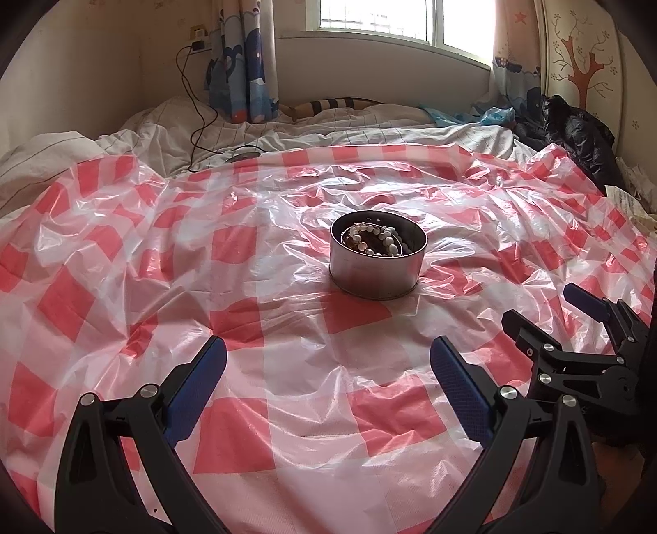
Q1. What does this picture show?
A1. A round metal tin holding a beaded item sits on a shiny red and white checked plastic sheet, with black gripper fingers in the foreground.

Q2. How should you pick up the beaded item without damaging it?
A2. Grip it gently and lift slowly

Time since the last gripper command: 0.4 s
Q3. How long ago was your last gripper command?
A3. 0.4 s ago

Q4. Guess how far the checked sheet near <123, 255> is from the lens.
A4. approx. 0.248 m

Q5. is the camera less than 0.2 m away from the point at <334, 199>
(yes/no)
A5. no

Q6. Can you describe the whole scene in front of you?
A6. A glossy red and white checked sheet is spread over what looks like a bed, with a metal tin of beads on top. Behind it are rumpled pale bedding, a black cable, a dark shiny garment and a window with patterned curtains. Black gripper fingers with dark blue pads reach in from the bottom, and more black gripper parts are on the right.

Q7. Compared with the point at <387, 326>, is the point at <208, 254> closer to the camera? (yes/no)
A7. no

